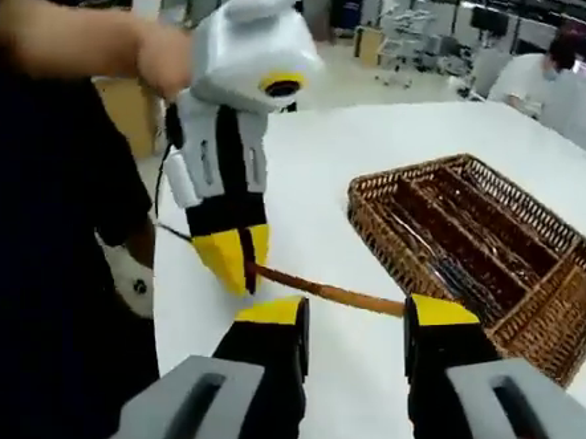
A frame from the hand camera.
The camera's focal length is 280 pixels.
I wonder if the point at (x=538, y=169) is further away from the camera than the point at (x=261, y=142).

Yes.

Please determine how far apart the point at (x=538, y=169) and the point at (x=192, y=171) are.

Roughly 0.694 metres in a straight line.

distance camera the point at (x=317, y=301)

The point at (x=317, y=301) sits about 0.291 metres away.

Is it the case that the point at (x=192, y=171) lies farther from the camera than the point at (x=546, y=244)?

No.

